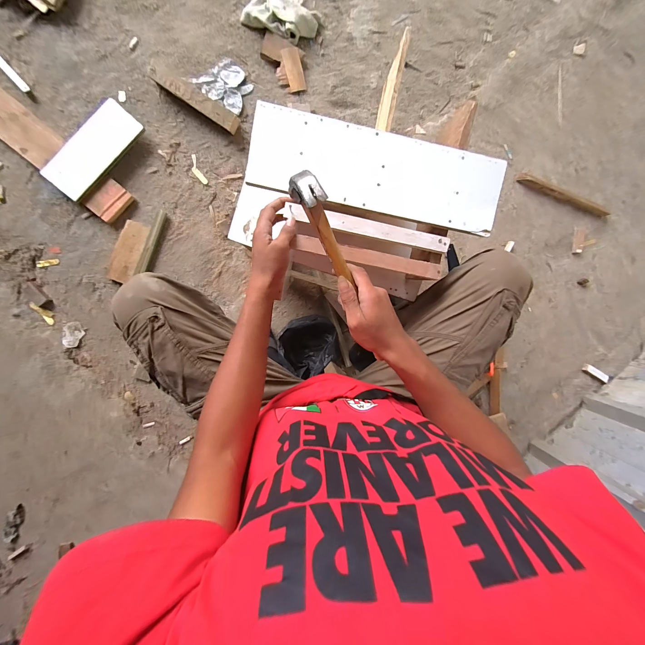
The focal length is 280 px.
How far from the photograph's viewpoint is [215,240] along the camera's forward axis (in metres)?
0.803

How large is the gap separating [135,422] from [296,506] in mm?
791

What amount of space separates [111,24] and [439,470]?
4.004 feet

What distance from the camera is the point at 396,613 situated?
147 millimetres

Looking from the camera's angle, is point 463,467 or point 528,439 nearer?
point 463,467

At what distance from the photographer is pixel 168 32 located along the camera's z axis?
2.442 ft

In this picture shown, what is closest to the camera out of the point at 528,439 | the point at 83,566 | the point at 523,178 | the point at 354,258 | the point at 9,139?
the point at 83,566

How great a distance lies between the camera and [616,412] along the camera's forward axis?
0.863 metres

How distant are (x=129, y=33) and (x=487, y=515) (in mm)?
1225

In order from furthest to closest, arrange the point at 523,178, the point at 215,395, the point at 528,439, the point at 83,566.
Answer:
the point at 528,439, the point at 523,178, the point at 215,395, the point at 83,566

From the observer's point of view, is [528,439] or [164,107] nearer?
[164,107]

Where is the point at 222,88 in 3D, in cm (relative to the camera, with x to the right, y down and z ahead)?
(-27.2, -63.9, 75.3)

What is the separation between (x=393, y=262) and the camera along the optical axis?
453 mm

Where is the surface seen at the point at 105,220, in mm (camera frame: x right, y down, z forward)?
(-578, -273, 735)

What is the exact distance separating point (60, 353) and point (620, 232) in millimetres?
1787

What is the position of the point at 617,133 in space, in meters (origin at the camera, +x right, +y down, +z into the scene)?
(0.970, -0.621, 0.906)

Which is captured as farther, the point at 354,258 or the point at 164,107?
the point at 164,107

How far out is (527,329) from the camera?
3.098 ft

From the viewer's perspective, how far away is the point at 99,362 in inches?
30.77

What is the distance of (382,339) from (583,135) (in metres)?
1.128

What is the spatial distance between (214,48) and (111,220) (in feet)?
1.807

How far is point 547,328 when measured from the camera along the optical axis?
0.947 meters

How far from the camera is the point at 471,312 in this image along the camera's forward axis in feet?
1.516
